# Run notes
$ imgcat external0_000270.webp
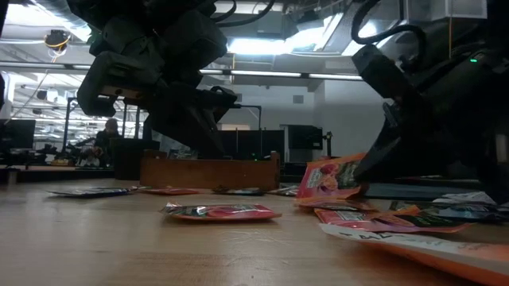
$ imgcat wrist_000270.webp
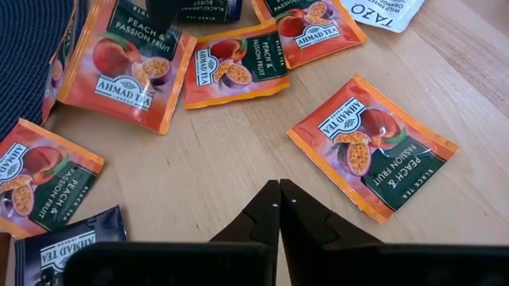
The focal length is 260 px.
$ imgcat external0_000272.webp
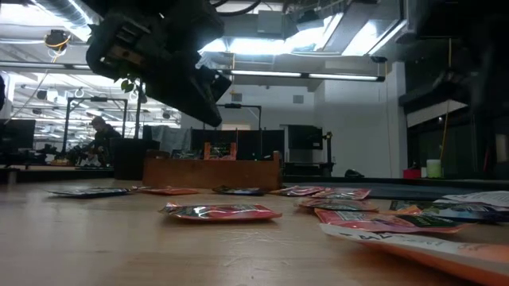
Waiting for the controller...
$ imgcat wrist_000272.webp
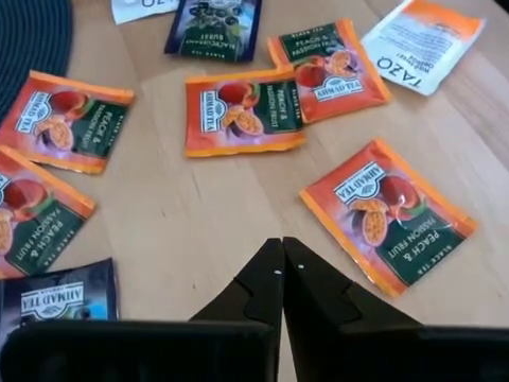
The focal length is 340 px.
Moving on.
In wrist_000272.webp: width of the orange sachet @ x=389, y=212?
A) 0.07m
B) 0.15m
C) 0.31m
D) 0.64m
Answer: A) 0.07m
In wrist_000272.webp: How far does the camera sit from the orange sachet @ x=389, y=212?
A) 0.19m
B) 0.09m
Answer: A) 0.19m
